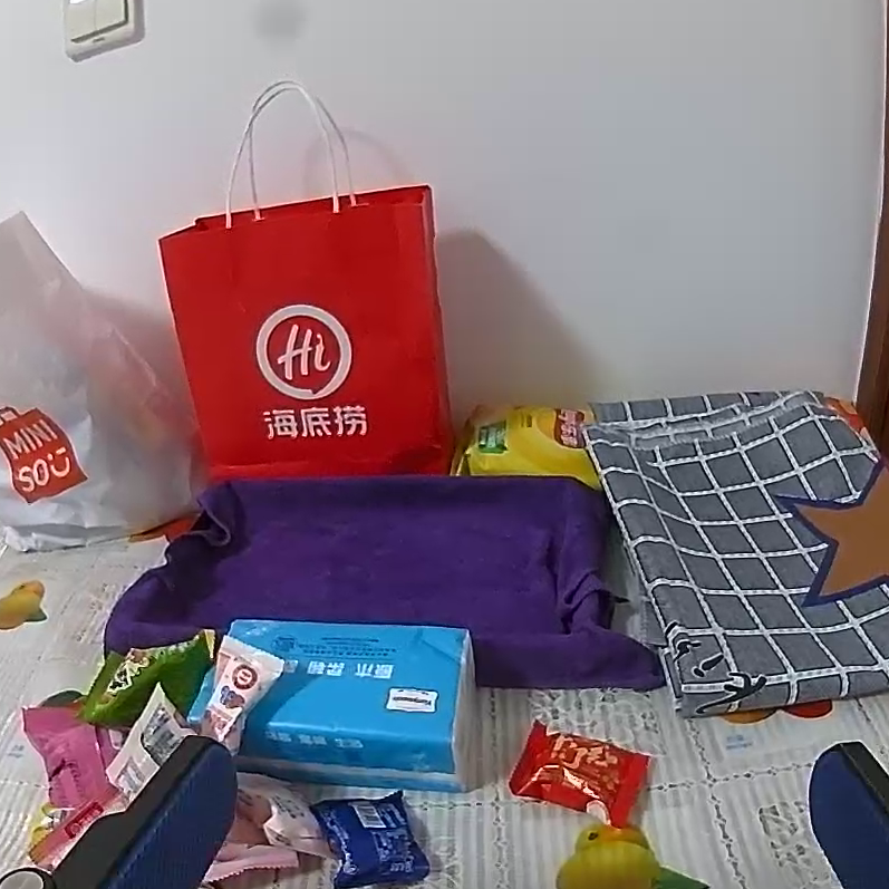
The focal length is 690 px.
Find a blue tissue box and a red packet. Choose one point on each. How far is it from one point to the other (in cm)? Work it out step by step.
Blue tissue box: at (370, 703), depth: about 35.3 cm
Red packet: at (580, 773), depth: about 35.5 cm
Offset across the image: about 11.8 cm
Depth offset = 35.5 - 35.3 = 0.2 cm
Straight-line distance = sqrt(offset across the image^2 + depth offset^2) = sqrt(11.8^2 + 0.2^2) = 11.8 cm
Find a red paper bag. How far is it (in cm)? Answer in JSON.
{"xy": [308, 310], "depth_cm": 51.2}
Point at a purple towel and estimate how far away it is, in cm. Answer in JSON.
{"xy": [500, 561], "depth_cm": 54.1}
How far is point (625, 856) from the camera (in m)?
0.337
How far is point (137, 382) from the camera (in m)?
0.549
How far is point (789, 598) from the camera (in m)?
0.470
